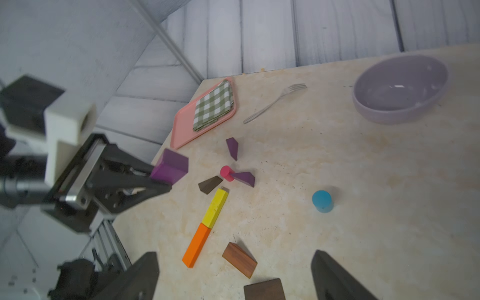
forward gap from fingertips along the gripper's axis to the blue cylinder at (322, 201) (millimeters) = 154
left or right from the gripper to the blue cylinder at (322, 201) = right
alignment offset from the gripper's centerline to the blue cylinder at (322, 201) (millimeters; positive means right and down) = (138, 91)
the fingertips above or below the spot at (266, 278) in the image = above
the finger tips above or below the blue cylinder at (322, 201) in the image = below
